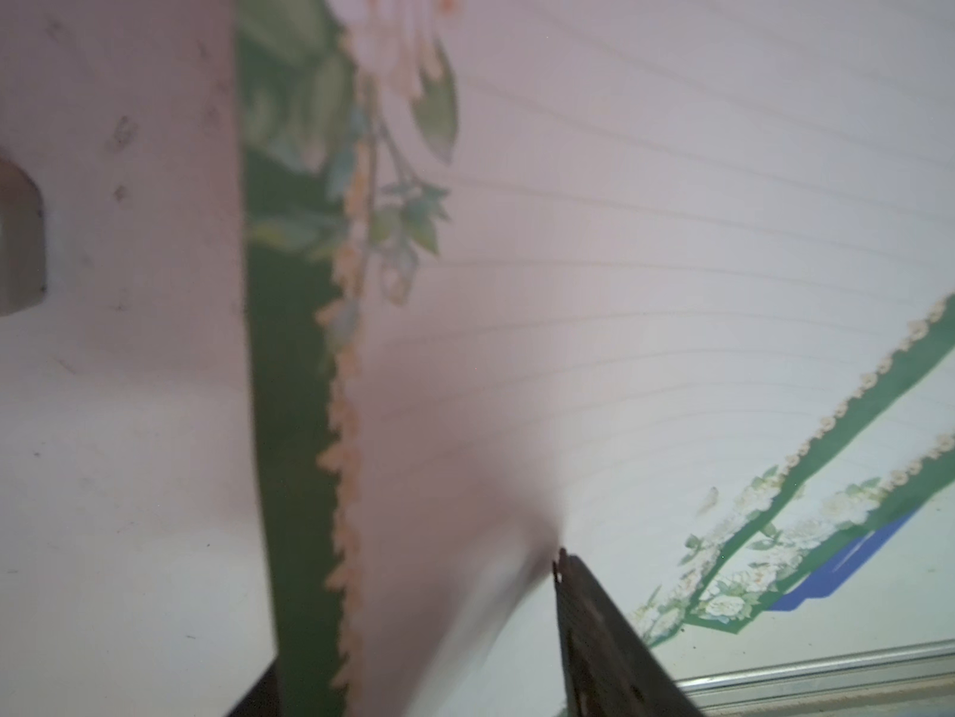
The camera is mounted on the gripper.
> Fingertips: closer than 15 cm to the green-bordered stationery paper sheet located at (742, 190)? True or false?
true
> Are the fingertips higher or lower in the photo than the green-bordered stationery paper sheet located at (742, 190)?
lower
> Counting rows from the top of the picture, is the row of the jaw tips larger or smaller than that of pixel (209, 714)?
smaller
